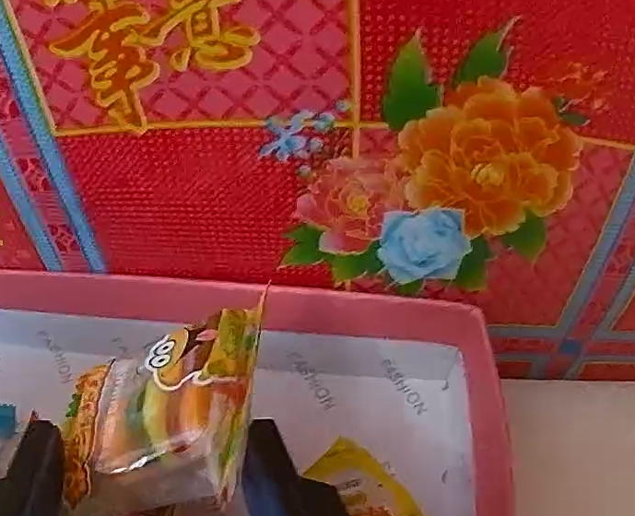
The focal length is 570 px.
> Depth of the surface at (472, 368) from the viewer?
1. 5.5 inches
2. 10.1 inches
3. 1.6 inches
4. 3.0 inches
1.
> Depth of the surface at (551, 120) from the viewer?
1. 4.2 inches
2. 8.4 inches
1.
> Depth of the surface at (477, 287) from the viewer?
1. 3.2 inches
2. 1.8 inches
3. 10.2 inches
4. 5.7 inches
4.
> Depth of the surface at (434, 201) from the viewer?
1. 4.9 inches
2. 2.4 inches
1.
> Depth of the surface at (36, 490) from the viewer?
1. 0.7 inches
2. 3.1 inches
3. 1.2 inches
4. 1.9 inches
2.
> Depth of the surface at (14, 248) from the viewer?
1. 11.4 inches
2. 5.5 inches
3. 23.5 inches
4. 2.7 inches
2.
